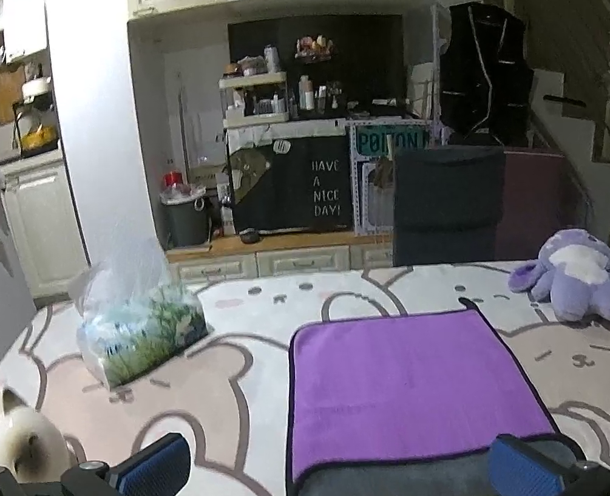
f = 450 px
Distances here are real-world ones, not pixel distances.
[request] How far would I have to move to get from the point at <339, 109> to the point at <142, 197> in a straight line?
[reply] 1.06 m
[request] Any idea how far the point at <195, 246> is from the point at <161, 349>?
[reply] 1.83 m
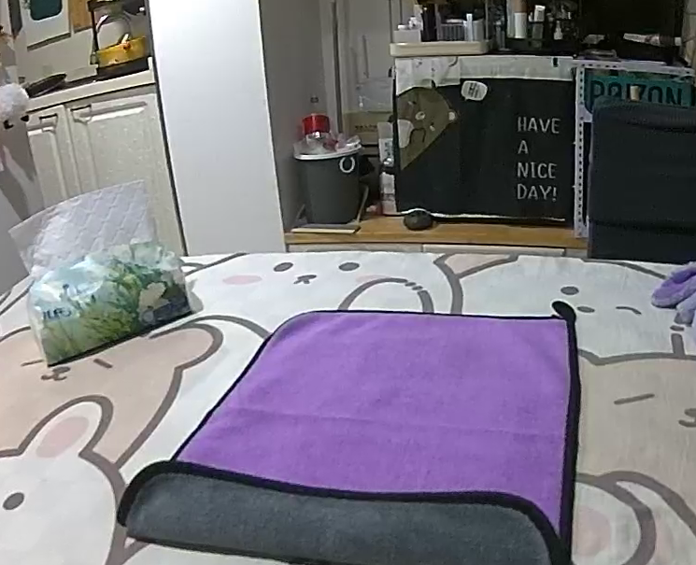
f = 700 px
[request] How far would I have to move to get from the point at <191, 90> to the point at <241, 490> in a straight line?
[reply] 2.18 m
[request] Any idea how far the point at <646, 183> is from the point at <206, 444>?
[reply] 1.06 m
